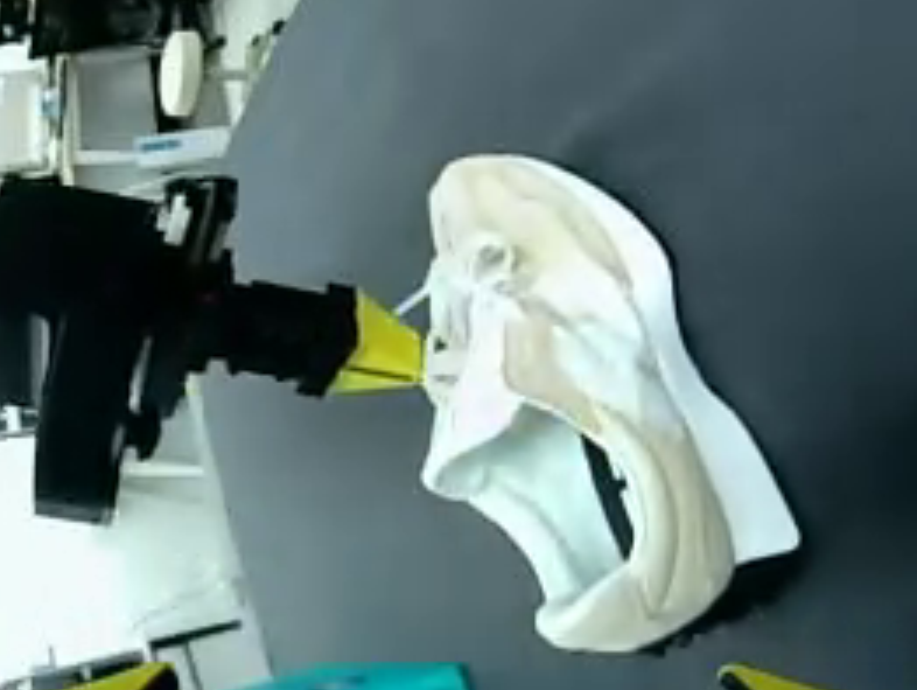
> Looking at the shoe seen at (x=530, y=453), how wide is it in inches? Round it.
5
